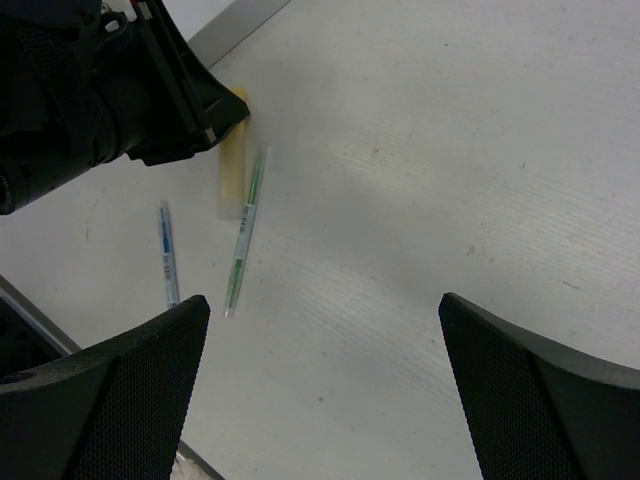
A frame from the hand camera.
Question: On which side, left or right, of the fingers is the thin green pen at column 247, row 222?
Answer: left

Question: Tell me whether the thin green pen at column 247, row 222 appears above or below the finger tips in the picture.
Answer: above

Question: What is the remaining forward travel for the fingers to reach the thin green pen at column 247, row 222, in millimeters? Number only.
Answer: 154

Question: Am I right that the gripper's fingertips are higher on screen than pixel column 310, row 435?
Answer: yes

